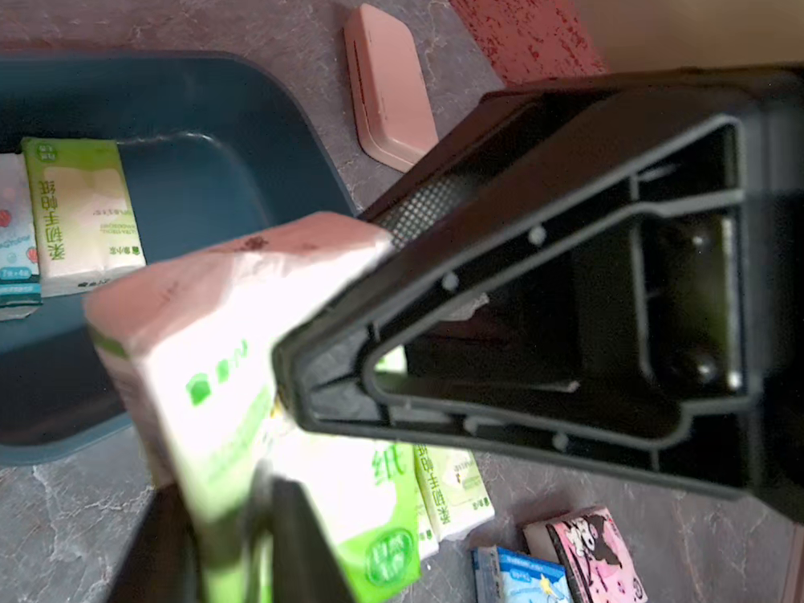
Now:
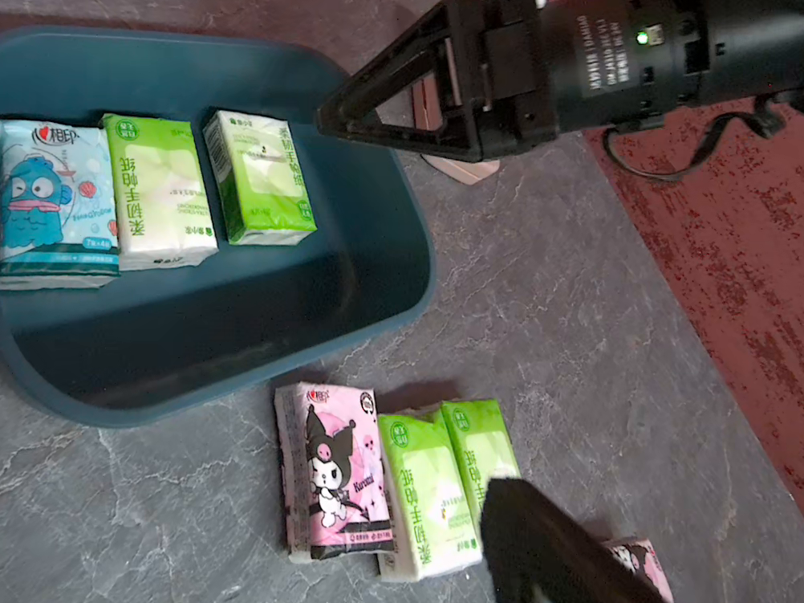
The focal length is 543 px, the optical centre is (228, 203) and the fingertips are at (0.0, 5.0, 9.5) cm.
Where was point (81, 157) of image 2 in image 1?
out of view
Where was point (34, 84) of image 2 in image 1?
out of view
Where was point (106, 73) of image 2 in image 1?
[21, 97]
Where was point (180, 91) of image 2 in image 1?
[104, 109]
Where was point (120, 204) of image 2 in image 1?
[39, 229]
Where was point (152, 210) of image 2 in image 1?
[74, 233]
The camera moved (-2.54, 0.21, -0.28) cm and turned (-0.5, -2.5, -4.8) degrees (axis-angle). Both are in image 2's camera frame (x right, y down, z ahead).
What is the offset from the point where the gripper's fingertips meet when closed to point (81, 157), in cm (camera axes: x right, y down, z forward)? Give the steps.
In image 1: out of view, so can't triangulate
Estimated depth ≈ 25.7 cm
Right of the camera ≈ -7.0 cm
Down from the camera ≈ -2.0 cm
From the fingertips = (right, down, depth) - fingertips = (-7.0, -2.0, 25.7) - (0.0, 5.0, 9.5) = (-7.0, -7.0, 16.2) cm
Is that point where the fingertips would close? no
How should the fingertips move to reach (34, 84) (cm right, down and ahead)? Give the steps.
In image 1: out of view, so can't triangulate
Estimated depth ≈ 25.6 cm
Right of the camera ≈ -9.1 cm
Down from the camera ≈ -5.2 cm
From the fingertips = (right, down, depth) - fingertips = (-9.1, -5.2, 25.6) - (0.0, 5.0, 9.5) = (-9.1, -10.2, 16.1) cm
Is that point where the fingertips would close? no
